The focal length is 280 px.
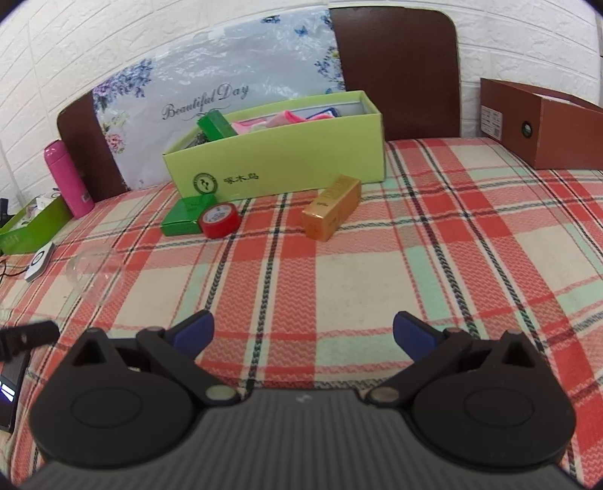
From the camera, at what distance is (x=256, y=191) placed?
0.35 meters

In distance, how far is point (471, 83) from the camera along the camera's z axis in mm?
384

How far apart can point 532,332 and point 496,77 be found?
48.5cm

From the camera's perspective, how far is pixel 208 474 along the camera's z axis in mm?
32

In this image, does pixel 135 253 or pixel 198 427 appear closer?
pixel 198 427

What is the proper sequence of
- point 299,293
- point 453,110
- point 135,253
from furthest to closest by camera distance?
point 453,110, point 135,253, point 299,293

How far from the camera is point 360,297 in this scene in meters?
0.21

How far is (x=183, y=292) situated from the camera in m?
0.24

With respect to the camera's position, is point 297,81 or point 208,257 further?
point 297,81

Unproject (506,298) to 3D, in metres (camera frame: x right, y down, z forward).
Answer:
(0.161, 0.043, 0.174)

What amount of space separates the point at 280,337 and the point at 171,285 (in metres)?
0.13

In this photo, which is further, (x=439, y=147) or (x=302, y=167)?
(x=439, y=147)

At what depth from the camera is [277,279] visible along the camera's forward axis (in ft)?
0.79

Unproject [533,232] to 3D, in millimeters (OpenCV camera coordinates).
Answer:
(239, -12, 217)

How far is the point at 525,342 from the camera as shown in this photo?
66 mm

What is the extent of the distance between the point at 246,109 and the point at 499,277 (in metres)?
0.43

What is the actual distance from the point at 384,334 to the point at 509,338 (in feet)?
0.38

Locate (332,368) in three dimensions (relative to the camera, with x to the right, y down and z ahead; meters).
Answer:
(0.020, 0.080, 0.167)

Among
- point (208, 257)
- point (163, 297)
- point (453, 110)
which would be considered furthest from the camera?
point (453, 110)

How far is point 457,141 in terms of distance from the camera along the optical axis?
0.39m

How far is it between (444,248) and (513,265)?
70mm

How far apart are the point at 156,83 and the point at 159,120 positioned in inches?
2.84

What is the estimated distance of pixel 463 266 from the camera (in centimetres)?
20.9
